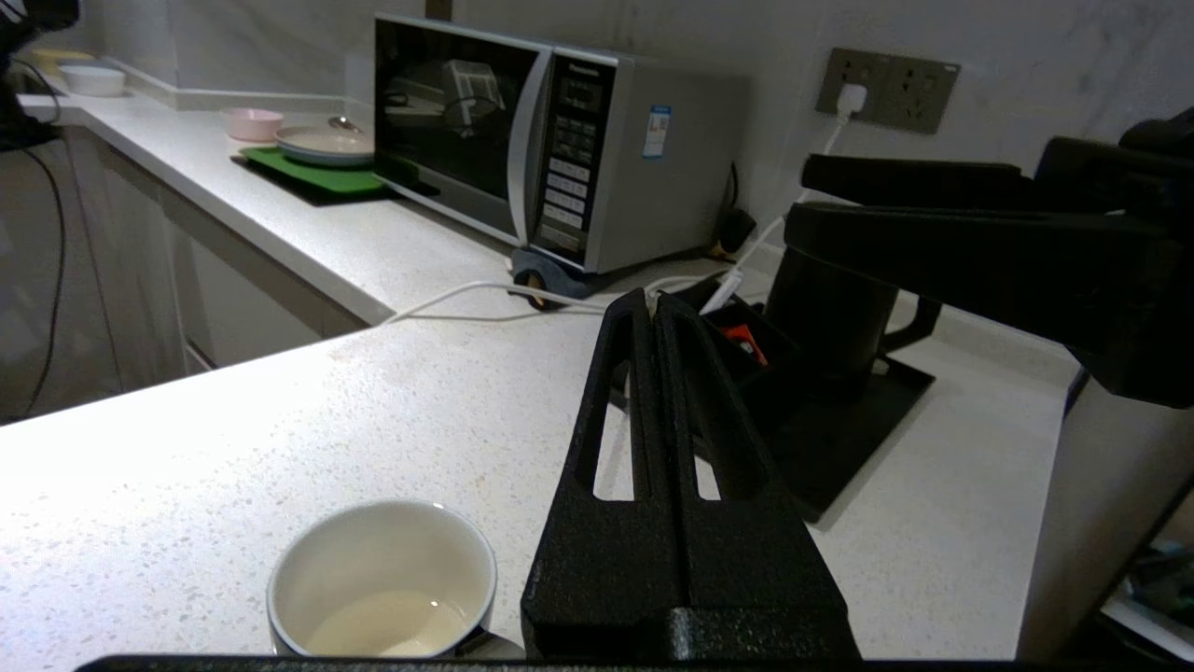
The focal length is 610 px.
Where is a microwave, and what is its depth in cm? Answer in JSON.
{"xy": [541, 159], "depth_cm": 76.2}
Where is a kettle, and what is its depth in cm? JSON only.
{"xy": [829, 314], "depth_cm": 61.9}
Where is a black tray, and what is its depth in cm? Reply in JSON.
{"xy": [877, 420], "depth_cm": 61.5}
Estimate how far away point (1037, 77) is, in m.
0.737
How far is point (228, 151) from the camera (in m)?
1.123
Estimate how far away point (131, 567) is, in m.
0.344
